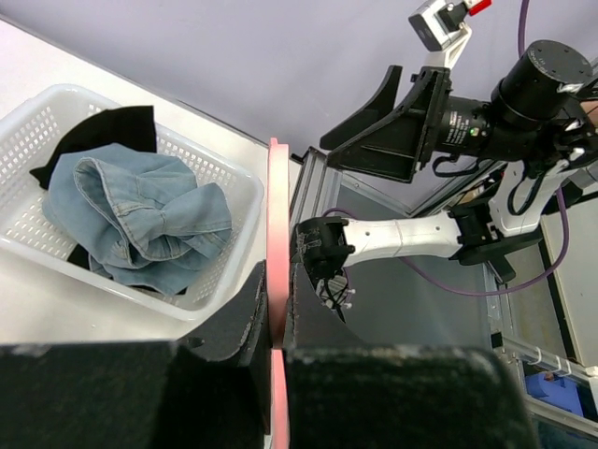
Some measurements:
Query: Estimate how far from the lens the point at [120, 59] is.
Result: Close to 0.755 m.
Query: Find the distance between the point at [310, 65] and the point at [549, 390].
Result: approx 0.835 m
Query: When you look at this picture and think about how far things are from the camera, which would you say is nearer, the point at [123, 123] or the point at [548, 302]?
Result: The point at [123, 123] is closer to the camera.
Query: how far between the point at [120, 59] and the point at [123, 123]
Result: 0.309 m
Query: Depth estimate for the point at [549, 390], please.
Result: It's about 0.777 m away.
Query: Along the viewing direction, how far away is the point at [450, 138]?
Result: I'd estimate 0.357 m.
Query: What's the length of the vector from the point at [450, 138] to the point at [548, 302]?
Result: It comes to 2.507 m.
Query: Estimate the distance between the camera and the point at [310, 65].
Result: About 0.684 m.
